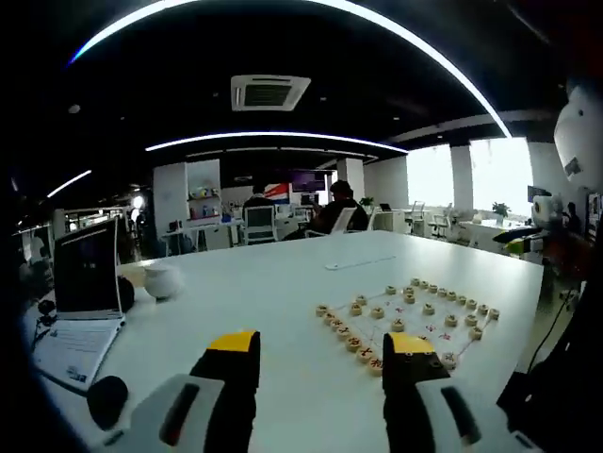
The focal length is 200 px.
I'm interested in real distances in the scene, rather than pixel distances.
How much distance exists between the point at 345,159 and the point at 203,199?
4.312m

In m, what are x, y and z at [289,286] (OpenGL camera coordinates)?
(-0.071, -0.118, -0.531)

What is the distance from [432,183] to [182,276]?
5345 mm

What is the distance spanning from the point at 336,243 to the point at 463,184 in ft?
14.363

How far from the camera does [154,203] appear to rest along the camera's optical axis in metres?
3.755

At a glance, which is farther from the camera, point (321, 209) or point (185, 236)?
point (185, 236)

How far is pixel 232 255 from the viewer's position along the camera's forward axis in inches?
35.27

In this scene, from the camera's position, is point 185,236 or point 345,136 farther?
point 345,136

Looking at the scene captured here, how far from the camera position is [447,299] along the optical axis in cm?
37.3

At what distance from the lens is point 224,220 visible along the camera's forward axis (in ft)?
11.930

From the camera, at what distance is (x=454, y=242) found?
12.223 feet

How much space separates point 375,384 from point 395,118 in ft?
14.145

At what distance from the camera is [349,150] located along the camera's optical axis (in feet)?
17.170

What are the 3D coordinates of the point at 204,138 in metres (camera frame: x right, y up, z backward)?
(-2.200, 2.076, -3.078)

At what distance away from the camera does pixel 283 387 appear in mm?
203

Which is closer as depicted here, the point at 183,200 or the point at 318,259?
the point at 318,259

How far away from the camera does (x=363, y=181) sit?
20.179ft

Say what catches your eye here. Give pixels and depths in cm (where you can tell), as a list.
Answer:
- open laptop (85, 282)
- white table (283, 282): 56.1 cm
- white cup (162, 280): 41.8 cm
- pale chessboard sheet (414, 321): 32.3 cm
- black mouse (107, 398)
